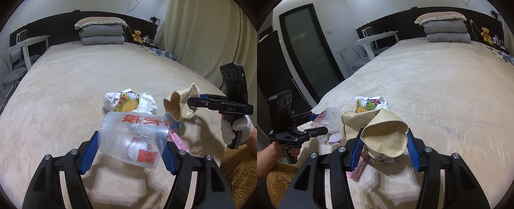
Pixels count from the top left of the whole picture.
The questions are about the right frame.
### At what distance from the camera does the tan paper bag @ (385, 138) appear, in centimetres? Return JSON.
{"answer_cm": 9.9}

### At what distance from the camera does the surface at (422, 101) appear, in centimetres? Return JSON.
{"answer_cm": 23.4}

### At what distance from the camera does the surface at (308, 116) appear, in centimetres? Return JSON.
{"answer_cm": 20.8}

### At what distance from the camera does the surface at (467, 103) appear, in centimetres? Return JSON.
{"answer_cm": 17.5}

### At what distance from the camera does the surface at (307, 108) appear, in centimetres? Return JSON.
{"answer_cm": 105.9}

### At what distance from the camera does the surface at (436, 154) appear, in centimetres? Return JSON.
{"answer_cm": 6.5}

